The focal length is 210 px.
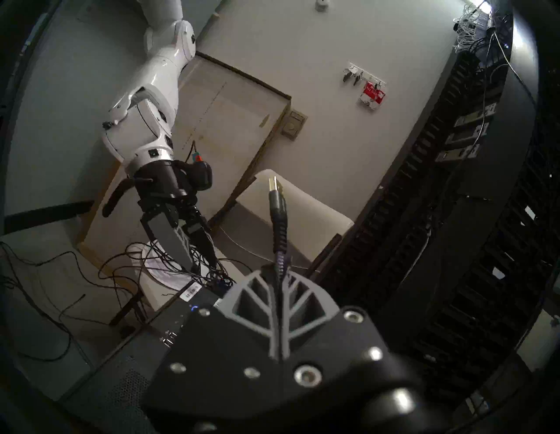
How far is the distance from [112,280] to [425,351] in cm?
131.4

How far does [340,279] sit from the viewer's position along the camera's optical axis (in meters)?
1.054

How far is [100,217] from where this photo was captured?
3.378 feet

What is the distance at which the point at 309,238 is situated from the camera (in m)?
0.791

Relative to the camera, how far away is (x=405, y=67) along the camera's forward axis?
939 millimetres

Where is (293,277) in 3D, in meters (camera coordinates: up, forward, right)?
(-0.031, 0.100, 0.008)

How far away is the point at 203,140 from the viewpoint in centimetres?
101.2

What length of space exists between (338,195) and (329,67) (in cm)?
65.3

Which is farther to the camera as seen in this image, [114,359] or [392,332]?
[392,332]

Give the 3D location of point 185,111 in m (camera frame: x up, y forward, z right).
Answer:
(0.502, 1.013, -0.458)

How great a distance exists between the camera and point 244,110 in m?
1.004

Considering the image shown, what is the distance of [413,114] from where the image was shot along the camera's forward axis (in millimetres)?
977

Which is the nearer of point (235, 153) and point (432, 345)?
point (432, 345)

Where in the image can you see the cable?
(276,209)

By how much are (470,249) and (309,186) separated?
841 mm

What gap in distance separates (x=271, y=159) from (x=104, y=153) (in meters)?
1.040

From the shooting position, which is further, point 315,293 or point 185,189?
point 185,189

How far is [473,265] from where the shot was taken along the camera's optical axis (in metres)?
0.308
